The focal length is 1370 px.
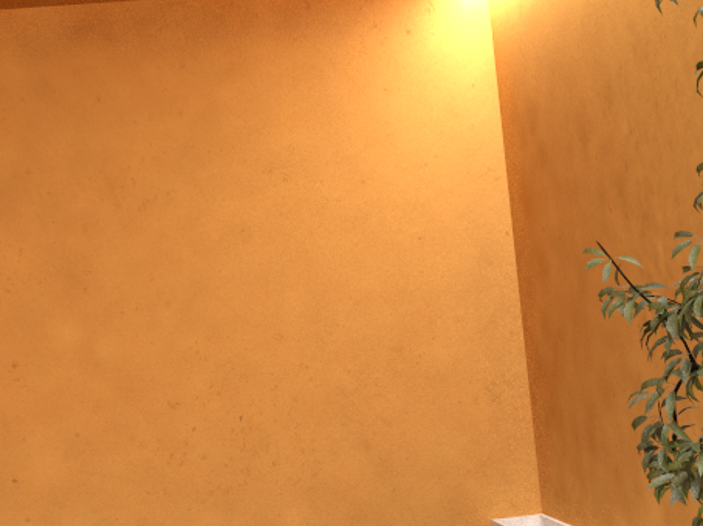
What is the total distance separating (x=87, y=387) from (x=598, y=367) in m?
2.32

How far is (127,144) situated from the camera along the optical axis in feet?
20.9

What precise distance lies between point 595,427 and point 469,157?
5.11ft

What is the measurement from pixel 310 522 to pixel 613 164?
2292 mm

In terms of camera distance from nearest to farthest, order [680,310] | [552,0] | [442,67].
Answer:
1. [680,310]
2. [552,0]
3. [442,67]

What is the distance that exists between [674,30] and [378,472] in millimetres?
2739

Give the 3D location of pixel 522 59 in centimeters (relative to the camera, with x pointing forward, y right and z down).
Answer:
(625, 77, -92)

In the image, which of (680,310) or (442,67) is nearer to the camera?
(680,310)

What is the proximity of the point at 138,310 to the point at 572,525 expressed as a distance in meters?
2.19

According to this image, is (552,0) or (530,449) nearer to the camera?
(552,0)

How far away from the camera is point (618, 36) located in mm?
5087

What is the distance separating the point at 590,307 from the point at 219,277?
5.79 feet

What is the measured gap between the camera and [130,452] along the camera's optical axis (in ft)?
20.7

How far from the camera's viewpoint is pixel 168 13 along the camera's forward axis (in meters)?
6.44

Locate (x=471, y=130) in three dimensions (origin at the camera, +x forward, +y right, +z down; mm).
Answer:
(6644, 574, -636)

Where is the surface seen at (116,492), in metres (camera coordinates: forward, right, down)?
(6.27, -1.08, 1.06)

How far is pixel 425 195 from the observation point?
6.59 metres

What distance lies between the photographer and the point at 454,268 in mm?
6591

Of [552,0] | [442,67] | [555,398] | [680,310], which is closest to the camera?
[680,310]

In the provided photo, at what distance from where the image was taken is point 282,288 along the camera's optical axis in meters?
6.45

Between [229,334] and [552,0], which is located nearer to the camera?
[552,0]

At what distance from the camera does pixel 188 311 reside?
20.9ft

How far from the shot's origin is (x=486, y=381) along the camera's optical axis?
21.6ft
